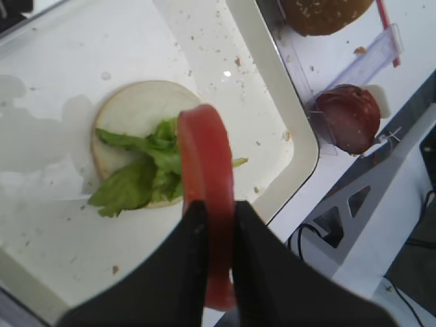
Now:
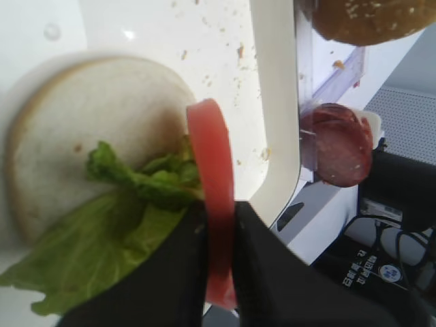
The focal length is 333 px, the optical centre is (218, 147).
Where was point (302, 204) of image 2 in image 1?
[369, 185]
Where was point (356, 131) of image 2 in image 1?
[351, 102]
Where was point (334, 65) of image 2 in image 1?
[356, 52]
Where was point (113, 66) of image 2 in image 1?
[136, 86]
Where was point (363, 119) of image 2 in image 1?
[365, 91]
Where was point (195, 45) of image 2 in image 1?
[196, 65]
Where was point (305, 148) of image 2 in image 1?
[320, 125]
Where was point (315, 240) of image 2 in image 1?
[394, 222]
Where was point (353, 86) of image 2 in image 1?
[393, 65]
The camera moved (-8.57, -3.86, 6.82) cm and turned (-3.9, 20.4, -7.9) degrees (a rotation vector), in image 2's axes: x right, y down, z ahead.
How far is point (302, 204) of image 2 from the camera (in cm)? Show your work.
In image 1: (369, 185)
Lens distortion: small
Without the rotation = (369, 185) rotated by (3.9, -20.4, 7.9) degrees = (237, 171)
Parallax in x = 237 - 302 = -65 px
Pixels from centre = 237 - 218 = 19 px
Depth = (focal length × move right - pixels from centre × move ahead) / parallax = (333 × (-8.57) - 19 × 6.82) / (-65) = (-2853.81 - 129.58) / (-65) = -2983.39 / (-65) = 45.9 cm
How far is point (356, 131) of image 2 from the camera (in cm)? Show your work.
In image 1: (351, 102)
Lens distortion: small
Without the rotation = (351, 102) rotated by (3.9, -20.4, 7.9) degrees = (233, 92)
Parallax in x = 233 - 356 = -123 px
Pixels from centre = 233 - 218 = 15 px
Depth = (focal length × move right - pixels from centre × move ahead) / parallax = (333 × (-8.57) - 15 × 6.82) / (-123) = (-2853.81 - 102.3) / (-123) = -2956.11 / (-123) = 24.0 cm
